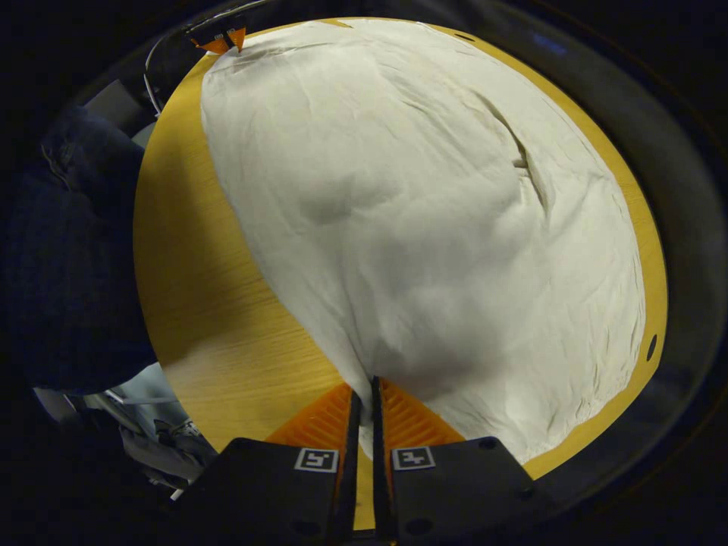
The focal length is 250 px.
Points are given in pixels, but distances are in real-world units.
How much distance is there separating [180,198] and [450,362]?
0.227 metres

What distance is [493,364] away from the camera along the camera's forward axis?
0.135 meters

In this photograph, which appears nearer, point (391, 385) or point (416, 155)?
point (391, 385)

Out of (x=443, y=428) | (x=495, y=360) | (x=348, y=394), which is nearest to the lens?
(x=443, y=428)

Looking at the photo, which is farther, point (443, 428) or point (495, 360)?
point (495, 360)

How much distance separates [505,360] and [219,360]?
193mm

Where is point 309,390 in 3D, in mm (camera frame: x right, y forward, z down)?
(-34, 132, 83)

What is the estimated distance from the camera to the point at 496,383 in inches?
5.27

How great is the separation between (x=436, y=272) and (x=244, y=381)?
5.69 inches

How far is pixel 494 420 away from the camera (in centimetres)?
12.9

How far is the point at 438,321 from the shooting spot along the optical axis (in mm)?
134

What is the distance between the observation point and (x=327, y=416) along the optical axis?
3.62 inches

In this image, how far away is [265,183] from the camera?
13.5 centimetres

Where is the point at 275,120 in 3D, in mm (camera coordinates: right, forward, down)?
(-65, 137, -128)

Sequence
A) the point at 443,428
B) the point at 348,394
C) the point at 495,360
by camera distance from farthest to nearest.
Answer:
the point at 495,360
the point at 348,394
the point at 443,428

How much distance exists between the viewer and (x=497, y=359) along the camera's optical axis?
5.33 inches

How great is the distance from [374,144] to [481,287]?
12.5 cm

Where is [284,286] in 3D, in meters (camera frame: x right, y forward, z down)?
(-0.045, 0.134, 0.008)

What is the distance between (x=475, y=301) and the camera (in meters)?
0.136

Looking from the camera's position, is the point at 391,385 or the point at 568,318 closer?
the point at 391,385

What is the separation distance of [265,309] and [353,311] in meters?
0.053

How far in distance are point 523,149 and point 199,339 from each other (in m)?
0.302

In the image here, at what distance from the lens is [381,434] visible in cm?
7.8
